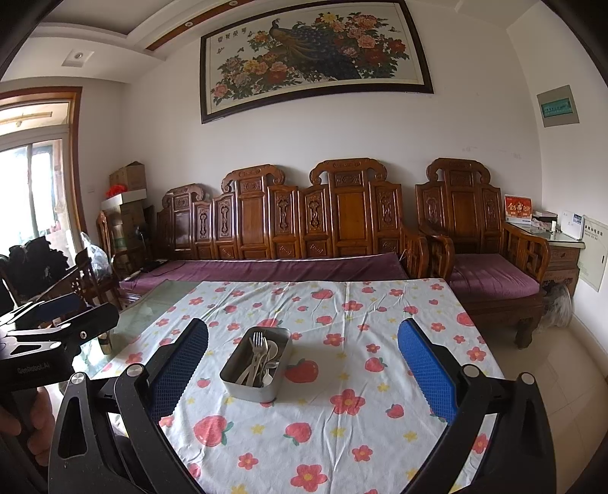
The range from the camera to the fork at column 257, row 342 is 0.560 meters.
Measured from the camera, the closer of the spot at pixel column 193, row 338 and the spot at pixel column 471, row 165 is the spot at pixel column 193, row 338.
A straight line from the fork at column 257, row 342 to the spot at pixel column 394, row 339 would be 0.359 meters long.
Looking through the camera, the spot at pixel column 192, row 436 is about 0.320 meters away.
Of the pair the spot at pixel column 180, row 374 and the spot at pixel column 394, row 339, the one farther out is the spot at pixel column 394, row 339.
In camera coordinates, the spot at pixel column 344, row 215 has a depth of 1.518 meters.
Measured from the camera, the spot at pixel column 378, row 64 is 1.171 meters away.
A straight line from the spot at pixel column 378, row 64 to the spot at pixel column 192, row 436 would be 2.052 meters long.
